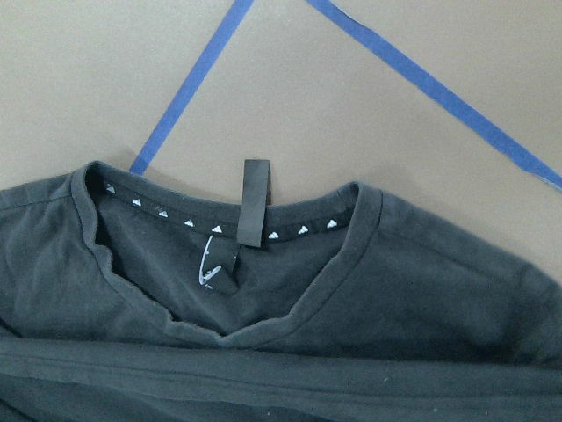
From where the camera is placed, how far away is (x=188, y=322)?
0.893 feet

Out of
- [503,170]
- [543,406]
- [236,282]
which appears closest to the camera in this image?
[543,406]

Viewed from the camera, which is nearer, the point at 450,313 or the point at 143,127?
the point at 450,313

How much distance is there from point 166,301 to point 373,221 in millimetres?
148

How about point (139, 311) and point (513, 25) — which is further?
point (139, 311)

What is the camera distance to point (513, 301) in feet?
0.76

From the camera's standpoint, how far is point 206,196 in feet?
0.89

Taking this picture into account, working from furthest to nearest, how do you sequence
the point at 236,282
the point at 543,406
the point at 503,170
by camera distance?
the point at 236,282 → the point at 503,170 → the point at 543,406

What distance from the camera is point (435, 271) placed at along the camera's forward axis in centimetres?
23.7

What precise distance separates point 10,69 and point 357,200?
0.842ft

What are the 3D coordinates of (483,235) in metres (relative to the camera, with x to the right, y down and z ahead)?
(0.121, 0.015, 0.243)

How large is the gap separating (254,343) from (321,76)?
16.9 centimetres

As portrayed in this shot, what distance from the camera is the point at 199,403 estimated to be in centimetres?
25.8

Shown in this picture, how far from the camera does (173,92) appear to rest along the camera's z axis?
264mm

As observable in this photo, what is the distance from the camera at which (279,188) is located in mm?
261

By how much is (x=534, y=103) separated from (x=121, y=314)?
290mm

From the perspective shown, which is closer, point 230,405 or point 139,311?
point 230,405

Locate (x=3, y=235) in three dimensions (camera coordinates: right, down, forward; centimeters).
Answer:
(-20.1, 1.8, 29.2)

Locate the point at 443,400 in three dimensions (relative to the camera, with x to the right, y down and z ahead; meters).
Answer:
(0.085, 0.100, 0.213)

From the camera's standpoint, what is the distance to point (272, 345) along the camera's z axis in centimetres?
25.1

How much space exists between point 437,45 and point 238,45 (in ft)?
0.39

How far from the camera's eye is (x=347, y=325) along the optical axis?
0.25 metres

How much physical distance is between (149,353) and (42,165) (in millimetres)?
154
